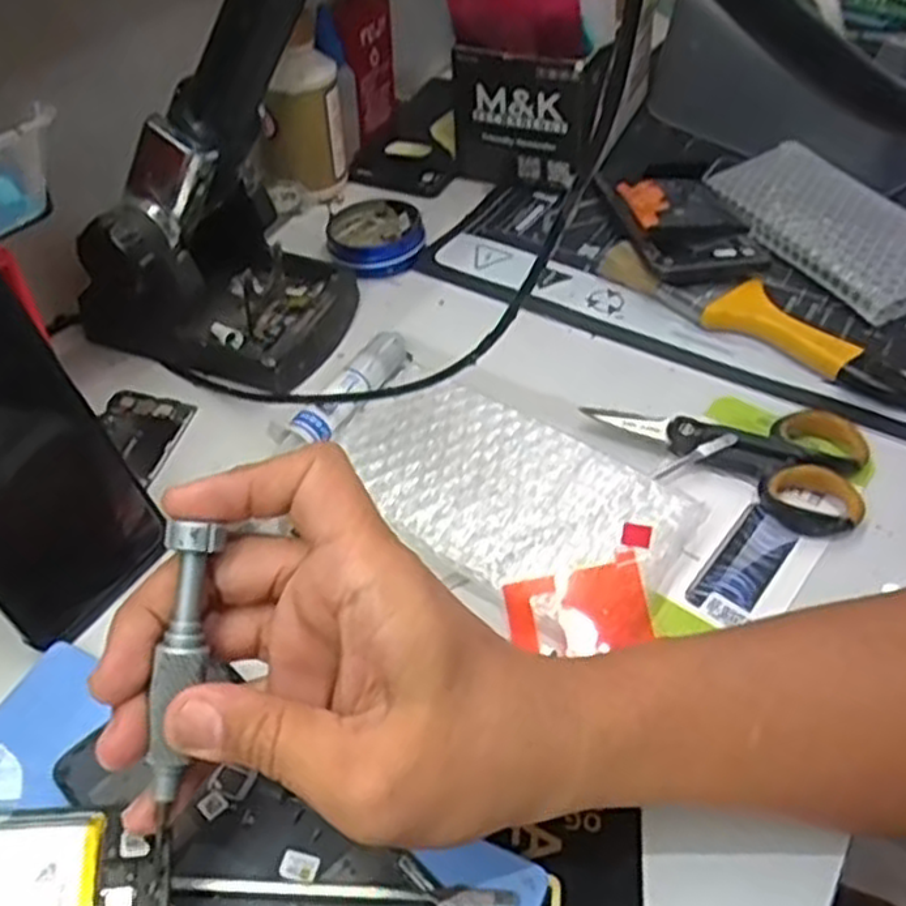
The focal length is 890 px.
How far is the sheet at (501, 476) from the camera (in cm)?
41.5
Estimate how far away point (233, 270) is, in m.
0.422
